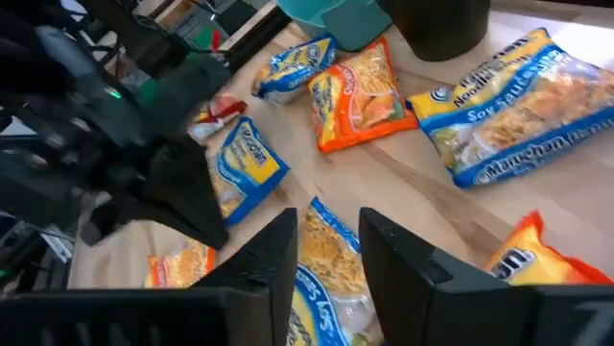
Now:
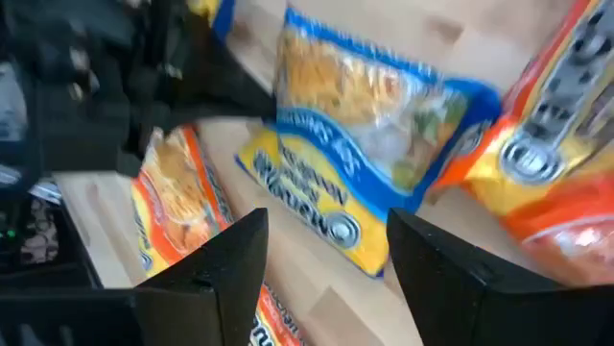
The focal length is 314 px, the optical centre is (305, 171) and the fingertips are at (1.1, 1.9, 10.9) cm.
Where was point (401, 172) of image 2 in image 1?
[358, 342]
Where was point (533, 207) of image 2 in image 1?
out of view
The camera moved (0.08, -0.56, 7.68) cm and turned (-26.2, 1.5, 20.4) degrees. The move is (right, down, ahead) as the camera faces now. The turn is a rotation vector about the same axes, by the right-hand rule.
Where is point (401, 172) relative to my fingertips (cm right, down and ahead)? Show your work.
Same point in image 1: (358, 342)
Lens distortion: small
Without the rotation = (358, 342) rotated by (26.2, -1.5, -20.4) degrees = (370, 163)
Parallax in x = 370 - 401 = -31 px
Pixels from centre = 370 - 305 = 65 px
Depth = (focal length * move right - pixels from centre * move ahead) / parallax = (314 * 0.08 - 65 * 7.68) / (-31) = (25.12 - 499.2) / (-31) = -474.08 / (-31) = 15.3 cm
Right of the camera = (x - centre x) * depth / focal length = (401 - 305) * 15.3 / 314 = 4.7 cm
Down from the camera = (y - centre y) * depth / focal length = (172 - 171) * 15.3 / 314 = 0.0 cm
Offset = (right, down, depth) - fingertips = (4.7, 0.0, 15.3) - (1.1, 1.9, 10.9) = (3.6, -1.9, 4.4) cm
Is that point where the fingertips would close? no
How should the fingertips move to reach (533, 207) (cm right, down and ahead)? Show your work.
Same point in image 1: out of view, so can't triangulate
Estimated depth: about 12.8 cm
Right of the camera: about 9.5 cm
Down from the camera: about 1.5 cm
Offset = (right, down, depth) - fingertips = (9.5, 1.5, 12.8) - (1.1, 1.9, 10.9) = (8.4, -0.4, 1.9) cm
Is that point where the fingertips would close? no
